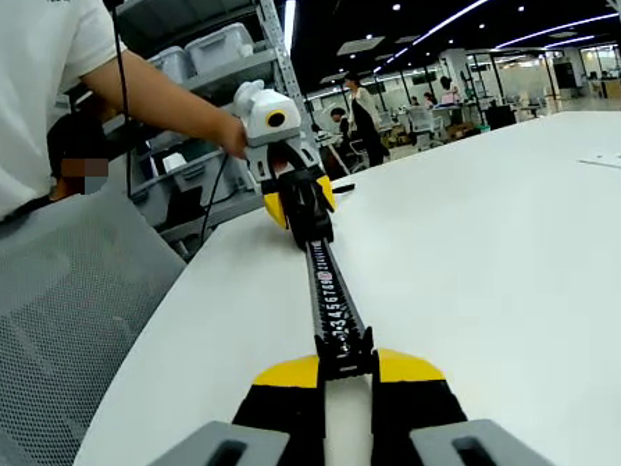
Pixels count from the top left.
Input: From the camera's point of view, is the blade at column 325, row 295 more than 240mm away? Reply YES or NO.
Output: NO
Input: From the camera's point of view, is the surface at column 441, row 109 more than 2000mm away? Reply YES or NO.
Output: YES
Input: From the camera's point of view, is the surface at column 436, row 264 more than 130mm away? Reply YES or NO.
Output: YES
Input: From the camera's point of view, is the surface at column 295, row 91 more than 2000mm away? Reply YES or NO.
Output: NO
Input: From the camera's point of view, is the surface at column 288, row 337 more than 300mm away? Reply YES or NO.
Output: NO
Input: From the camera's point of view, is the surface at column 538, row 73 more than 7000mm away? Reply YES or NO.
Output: NO
